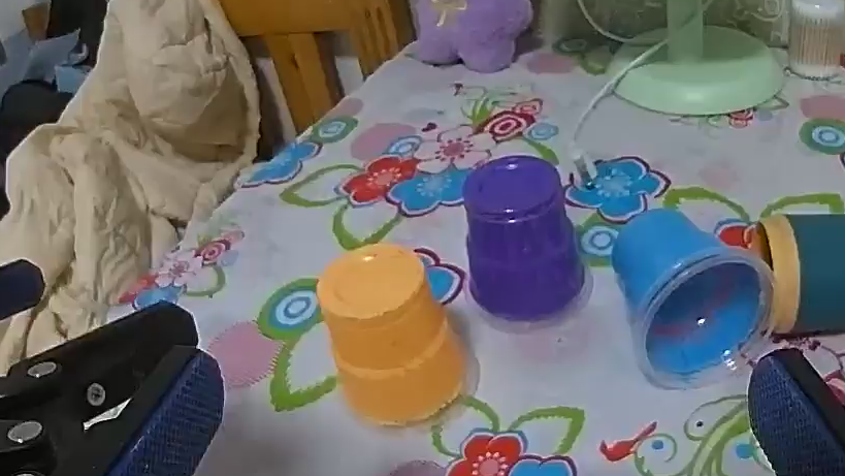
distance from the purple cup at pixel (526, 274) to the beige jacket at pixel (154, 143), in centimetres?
69.2 cm
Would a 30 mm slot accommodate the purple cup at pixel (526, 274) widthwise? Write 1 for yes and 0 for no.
0
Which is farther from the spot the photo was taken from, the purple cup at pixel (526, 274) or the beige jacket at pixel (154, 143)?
the beige jacket
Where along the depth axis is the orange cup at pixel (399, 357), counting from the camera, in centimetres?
28.3 cm
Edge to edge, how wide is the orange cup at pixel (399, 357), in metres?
0.057 m
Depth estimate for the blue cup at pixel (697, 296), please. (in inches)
12.8 in
